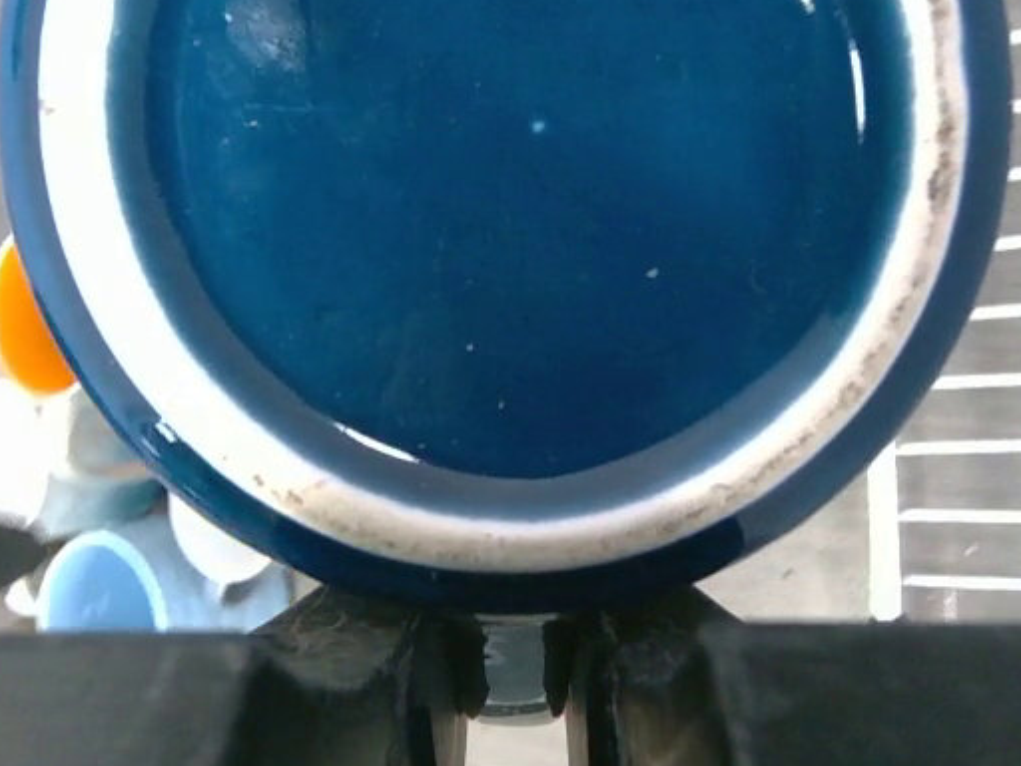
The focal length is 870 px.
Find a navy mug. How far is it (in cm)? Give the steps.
Position in the image: (505, 176)
Edge pixels: (20, 253), (990, 253)
Apparent size = 990 - 20 = 970 px
Actual size ≈ 8.9 cm
Depth = focal length * actual size / apparent size = 870 * 8.9 / 970 = 8.0 cm
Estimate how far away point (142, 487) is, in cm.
48.0
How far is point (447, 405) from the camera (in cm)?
8.3
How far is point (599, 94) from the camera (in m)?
0.081
